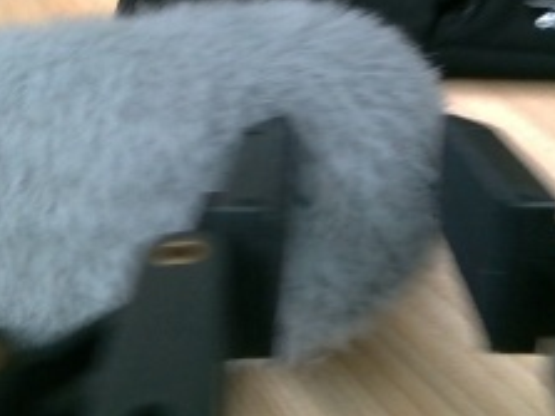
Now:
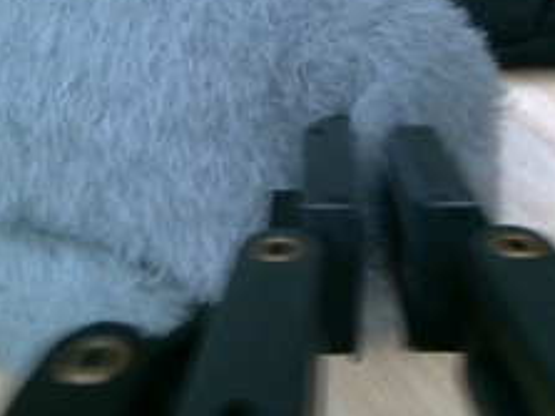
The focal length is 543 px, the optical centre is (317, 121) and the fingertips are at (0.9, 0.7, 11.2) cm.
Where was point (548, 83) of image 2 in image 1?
[446, 92]
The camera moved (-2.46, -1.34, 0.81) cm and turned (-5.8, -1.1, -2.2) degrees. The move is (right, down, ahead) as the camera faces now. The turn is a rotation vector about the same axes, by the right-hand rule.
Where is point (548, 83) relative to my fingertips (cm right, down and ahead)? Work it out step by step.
Match in image 1: (446, 92)
Lens distortion: small
With the camera's turn undone = (446, 92) rotated by (5.8, 1.1, 2.2) degrees = (461, 41)
Shift in x = 461 - 548 = -87 px
Pixels from centre = 461 - 317 = 144 px
Depth = (focal length * move right - pixels from centre * move ahead) / shift = (543 * (-2.46) - 144 * 0.81) / (-87) = (-1335.78 - 116.64) / (-87) = -1452.42 / (-87) = 16.7 cm
Right of the camera = (x - centre x) * depth / focal length = (548 - 317) * 16.7 / 543 = 7.1 cm
Down from the camera = (y - centre y) * depth / focal length = (83 - 121) * 16.7 / 543 = -1.2 cm
Offset = (right, down, depth) - fingertips = (7.1, -1.2, 16.7) - (0.9, 0.7, 11.2) = (6.2, -1.9, 5.5) cm
Between the fingers? no
